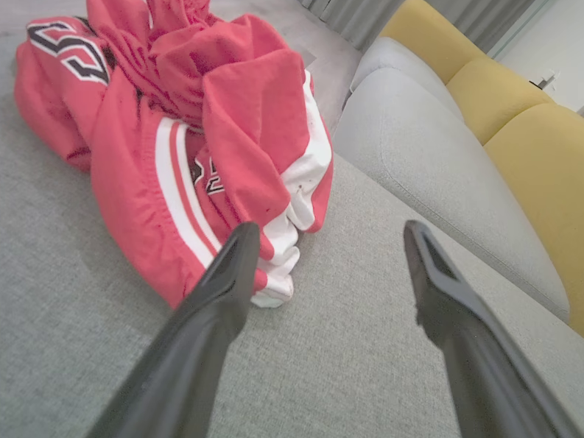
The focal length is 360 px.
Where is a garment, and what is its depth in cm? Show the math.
Pixel: (175, 124)
Opposite edges: (99, 206), (300, 56)
Size in the image = √((300 − 99)² + (206 − 56)²) = 251 px
Actual size ≈ 14.1 cm
Depth = focal length × actual size ÷ size in the image = 360 × 14.1 ÷ 251 = 20.2 cm
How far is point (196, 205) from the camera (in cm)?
18.7
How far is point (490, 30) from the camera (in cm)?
335.9
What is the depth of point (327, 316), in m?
0.234
